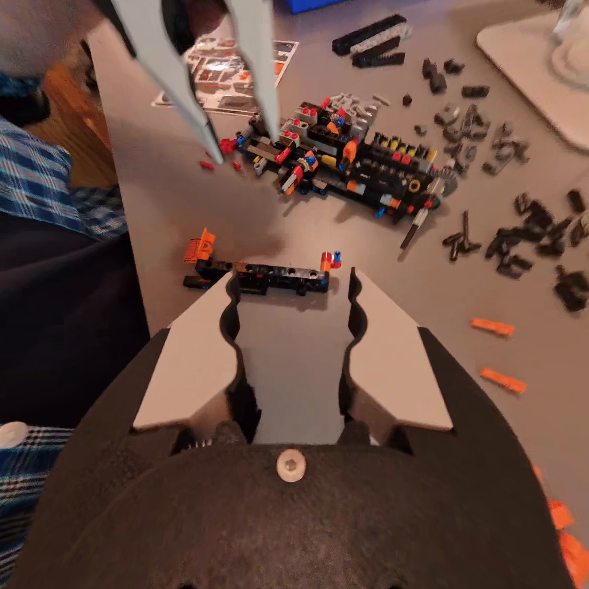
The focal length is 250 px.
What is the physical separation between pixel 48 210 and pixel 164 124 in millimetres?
188

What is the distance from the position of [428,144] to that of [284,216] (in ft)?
0.549

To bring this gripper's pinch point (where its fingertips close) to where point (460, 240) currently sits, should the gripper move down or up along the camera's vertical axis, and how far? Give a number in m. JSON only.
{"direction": "up", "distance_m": 0.030}

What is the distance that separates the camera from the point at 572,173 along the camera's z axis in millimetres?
224

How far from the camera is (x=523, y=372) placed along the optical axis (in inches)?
6.57

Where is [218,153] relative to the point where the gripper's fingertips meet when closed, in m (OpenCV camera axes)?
(-0.053, -0.082, 0.017)

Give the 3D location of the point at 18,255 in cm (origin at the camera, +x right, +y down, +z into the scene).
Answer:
(-17.0, -2.4, 15.2)

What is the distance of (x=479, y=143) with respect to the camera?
0.246 m

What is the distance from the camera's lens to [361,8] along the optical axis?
0.362 meters

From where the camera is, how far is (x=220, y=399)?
0.066 meters

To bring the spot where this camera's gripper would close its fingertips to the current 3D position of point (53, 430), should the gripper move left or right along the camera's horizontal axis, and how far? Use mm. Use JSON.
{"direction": "left", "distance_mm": 128}

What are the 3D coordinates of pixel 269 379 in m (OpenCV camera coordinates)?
(-0.018, 0.061, 0.178)

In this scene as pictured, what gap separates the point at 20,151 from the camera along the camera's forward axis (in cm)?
17.8

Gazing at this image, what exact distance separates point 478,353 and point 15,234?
0.315m

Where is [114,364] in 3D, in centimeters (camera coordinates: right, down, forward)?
(-12.9, 5.0, 17.8)

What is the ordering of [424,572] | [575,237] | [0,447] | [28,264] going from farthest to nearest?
[575,237]
[28,264]
[0,447]
[424,572]

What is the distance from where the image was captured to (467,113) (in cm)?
26.2

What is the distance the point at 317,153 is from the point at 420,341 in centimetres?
22.4

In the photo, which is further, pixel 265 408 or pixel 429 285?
pixel 429 285

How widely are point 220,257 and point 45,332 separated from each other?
123 millimetres

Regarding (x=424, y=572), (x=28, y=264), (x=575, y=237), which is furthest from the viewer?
(x=575, y=237)

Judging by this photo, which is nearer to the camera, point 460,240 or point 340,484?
point 340,484

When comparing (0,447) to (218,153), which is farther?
(218,153)

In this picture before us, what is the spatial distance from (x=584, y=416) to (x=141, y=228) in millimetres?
368

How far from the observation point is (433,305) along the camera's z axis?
0.620ft

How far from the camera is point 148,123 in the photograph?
0.986 ft

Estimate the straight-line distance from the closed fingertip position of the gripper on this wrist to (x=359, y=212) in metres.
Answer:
0.113
